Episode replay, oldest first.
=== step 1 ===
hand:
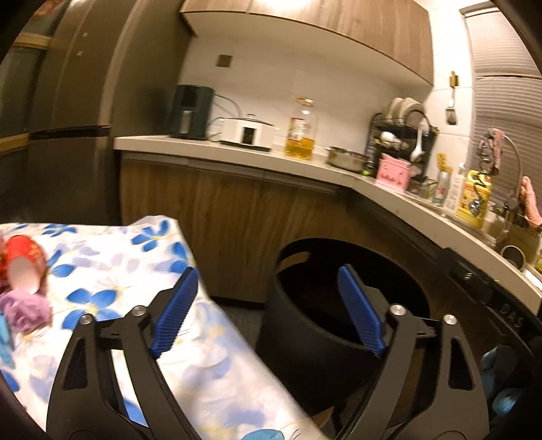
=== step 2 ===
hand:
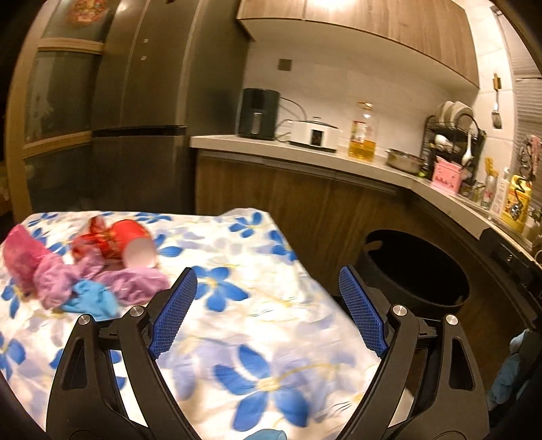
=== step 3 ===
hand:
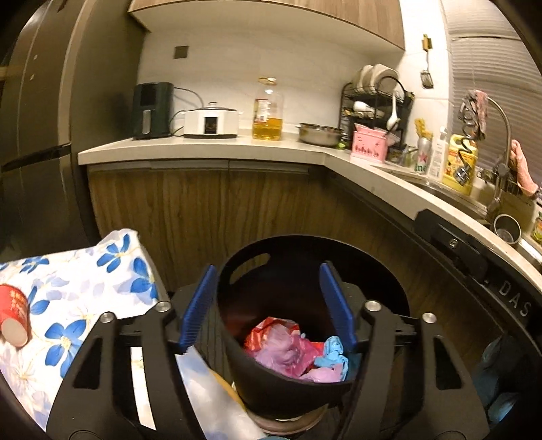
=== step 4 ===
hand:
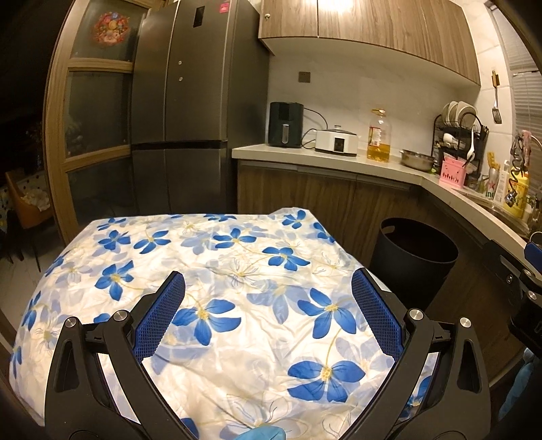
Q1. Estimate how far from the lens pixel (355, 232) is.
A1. approximately 1.023 m

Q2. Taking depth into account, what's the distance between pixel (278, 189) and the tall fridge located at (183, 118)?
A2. approximately 0.626 m

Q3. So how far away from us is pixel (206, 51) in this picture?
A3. approximately 0.739 m

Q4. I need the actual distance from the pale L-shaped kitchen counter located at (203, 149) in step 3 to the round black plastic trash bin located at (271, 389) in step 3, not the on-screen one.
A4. approximately 0.672 m

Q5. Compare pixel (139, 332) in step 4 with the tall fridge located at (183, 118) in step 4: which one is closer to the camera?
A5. pixel (139, 332) in step 4

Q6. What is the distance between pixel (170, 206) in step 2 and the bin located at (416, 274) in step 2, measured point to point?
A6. approximately 0.932 m

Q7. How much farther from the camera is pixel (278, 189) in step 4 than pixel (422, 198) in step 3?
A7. 0.770 m

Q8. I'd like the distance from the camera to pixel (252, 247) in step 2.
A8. approximately 0.409 m

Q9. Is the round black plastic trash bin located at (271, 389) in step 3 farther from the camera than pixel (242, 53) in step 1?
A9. no

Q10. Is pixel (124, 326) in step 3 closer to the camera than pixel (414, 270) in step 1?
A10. yes

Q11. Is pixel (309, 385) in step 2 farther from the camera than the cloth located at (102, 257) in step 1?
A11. no

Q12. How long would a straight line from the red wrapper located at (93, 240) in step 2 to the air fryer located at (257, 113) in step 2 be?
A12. approximately 1.017 m

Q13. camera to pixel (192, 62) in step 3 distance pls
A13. approximately 0.921 m

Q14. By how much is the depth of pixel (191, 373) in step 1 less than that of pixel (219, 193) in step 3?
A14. 0.589 m

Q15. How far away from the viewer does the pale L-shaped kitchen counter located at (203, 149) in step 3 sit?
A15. approximately 0.645 m

